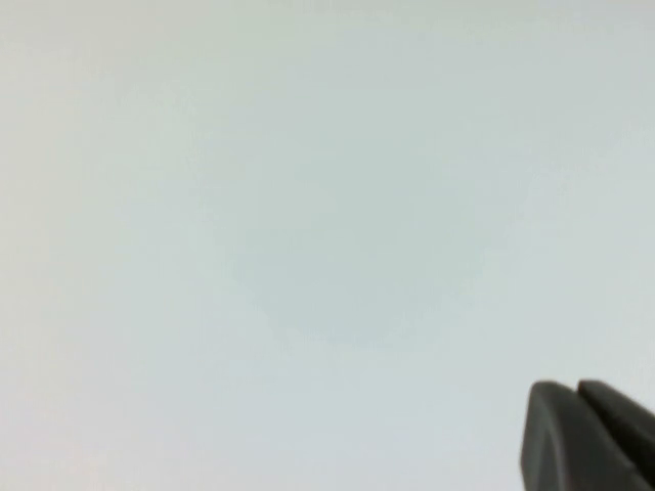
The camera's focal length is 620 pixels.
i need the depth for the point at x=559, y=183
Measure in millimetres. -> 468 mm, roughly.
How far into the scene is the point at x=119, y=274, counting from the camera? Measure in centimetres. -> I'd estimate 51.1 cm.
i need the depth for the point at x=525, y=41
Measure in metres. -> It's roughly 0.454 m from the lens.
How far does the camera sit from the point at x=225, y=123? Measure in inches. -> 19.0 in from the camera.
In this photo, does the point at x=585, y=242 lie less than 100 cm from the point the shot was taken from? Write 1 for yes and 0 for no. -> 1
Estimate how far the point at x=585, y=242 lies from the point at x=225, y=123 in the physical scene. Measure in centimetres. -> I get 29.0 cm.
